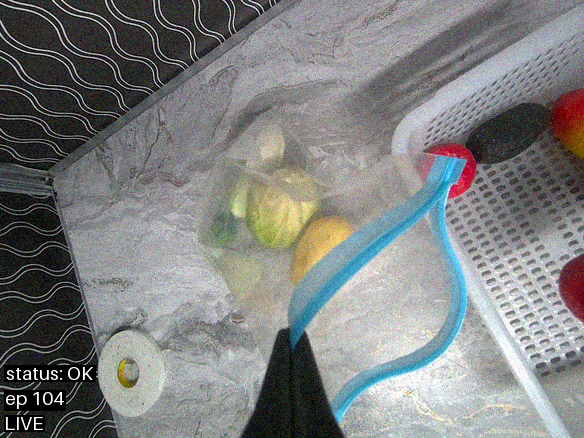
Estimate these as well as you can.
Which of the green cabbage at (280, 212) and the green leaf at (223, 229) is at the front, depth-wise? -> The green cabbage
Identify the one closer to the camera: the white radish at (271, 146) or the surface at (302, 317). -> The surface at (302, 317)
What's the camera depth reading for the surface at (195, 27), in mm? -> 390 millimetres
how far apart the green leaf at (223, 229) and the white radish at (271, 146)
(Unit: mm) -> 136 millimetres
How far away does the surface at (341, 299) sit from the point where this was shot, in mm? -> 342 millimetres
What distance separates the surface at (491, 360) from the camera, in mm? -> 298 millimetres
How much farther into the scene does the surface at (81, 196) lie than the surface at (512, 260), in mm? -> 168 millimetres
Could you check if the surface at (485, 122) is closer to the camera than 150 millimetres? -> No
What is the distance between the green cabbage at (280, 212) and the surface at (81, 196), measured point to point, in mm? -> 424 millimetres
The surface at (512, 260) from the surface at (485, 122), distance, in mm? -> 156 millimetres
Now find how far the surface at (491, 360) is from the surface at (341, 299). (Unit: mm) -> 183 millimetres
